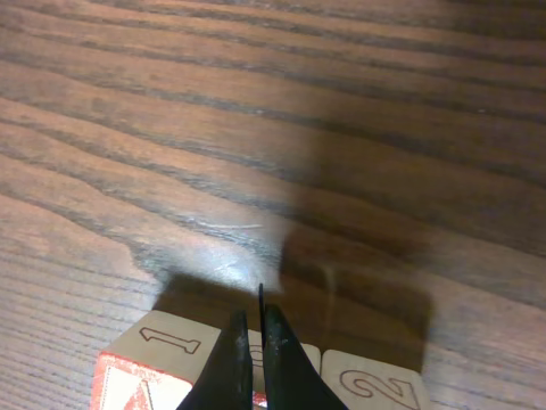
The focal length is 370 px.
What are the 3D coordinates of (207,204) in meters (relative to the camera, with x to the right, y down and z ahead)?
(-0.021, 0.000, 0.119)

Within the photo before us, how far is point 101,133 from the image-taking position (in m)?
0.122

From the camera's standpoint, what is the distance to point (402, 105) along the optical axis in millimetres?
107

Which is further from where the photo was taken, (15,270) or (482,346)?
(15,270)

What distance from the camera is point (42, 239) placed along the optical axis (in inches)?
5.15

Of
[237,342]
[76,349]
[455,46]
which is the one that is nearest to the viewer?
[237,342]

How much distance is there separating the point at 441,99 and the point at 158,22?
0.292 ft

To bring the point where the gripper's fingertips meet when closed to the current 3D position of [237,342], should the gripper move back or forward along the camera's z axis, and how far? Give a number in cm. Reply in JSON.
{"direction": "back", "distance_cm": 2.1}

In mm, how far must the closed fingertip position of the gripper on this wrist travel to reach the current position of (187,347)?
23

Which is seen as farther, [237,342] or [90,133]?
[90,133]

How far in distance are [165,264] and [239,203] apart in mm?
34

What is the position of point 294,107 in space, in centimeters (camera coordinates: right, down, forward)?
(0.6, -2.9, 11.2)

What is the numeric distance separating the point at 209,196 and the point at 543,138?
0.095 meters

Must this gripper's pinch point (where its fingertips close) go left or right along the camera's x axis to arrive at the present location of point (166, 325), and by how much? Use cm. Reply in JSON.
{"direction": "left", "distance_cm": 2.7}

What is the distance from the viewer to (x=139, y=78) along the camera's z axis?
11.8 centimetres

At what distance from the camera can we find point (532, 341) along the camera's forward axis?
109 mm

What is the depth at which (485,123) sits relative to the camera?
0.105 metres

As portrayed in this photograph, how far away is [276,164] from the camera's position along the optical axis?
11.4 cm

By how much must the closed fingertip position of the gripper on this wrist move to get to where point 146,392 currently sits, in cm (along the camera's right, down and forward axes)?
(-2.6, 1.6, 0.1)

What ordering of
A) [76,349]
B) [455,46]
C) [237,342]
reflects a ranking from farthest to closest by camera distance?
[76,349] > [455,46] > [237,342]

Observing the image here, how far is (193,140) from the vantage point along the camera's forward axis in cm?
11.8

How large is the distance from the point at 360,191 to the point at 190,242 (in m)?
0.056

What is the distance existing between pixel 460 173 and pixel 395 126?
22mm

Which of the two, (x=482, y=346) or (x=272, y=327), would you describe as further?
(x=482, y=346)

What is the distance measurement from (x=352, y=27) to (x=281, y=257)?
71 millimetres

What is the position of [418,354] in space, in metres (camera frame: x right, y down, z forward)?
(0.043, 0.045, 0.114)

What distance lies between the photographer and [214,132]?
11.6 centimetres
